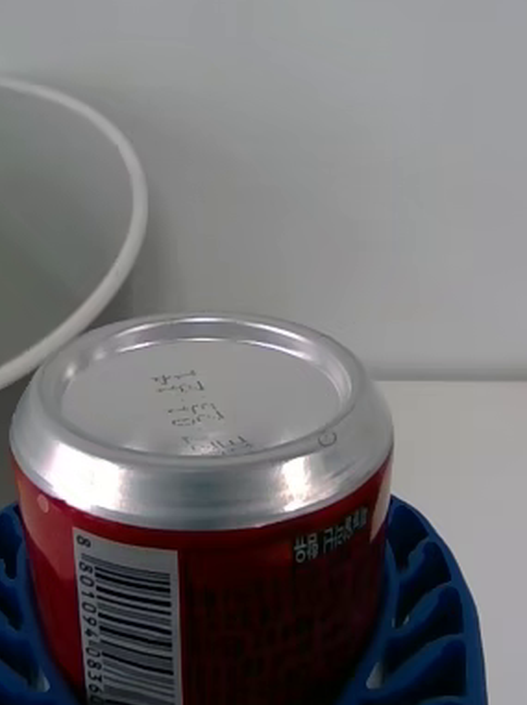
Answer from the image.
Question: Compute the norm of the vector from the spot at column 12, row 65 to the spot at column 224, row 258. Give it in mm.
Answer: 164 millimeters or so.

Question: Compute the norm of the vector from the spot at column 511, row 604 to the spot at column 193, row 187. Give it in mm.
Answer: 290 millimeters or so.

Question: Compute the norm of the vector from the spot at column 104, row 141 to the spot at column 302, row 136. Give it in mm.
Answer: 107 millimeters or so.

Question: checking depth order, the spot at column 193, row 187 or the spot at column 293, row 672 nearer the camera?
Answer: The nearer one is the spot at column 293, row 672.

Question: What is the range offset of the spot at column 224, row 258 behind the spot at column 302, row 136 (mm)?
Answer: The spot at column 224, row 258 sits 67 millimeters further back.

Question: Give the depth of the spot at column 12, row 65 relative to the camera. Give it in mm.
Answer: Roughly 328 millimeters from the viewpoint.

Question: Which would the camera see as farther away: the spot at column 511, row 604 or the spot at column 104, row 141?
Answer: The spot at column 511, row 604 is further away.

